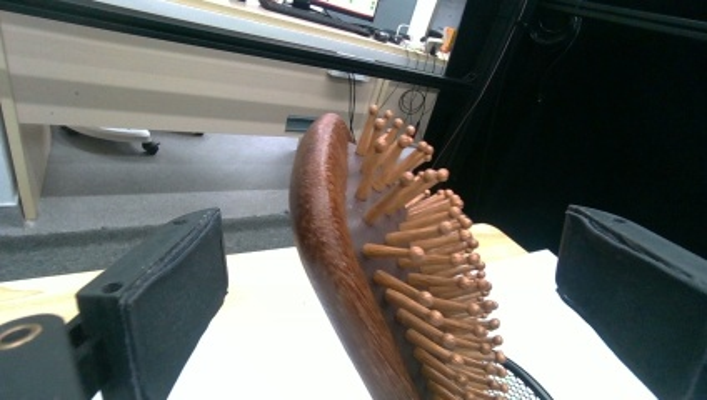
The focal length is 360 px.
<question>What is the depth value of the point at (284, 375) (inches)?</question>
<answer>Approximately 10.1 in.</answer>
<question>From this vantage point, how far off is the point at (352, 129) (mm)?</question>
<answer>Approximately 1548 mm.</answer>
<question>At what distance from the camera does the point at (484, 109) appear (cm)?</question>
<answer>Approximately 131.2 cm.</answer>
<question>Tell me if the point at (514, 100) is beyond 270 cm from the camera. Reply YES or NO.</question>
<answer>NO.</answer>
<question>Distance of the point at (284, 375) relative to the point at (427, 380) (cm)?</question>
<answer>Approximately 21.3 cm.</answer>
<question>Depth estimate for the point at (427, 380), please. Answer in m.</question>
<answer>Approximately 0.073 m.</answer>
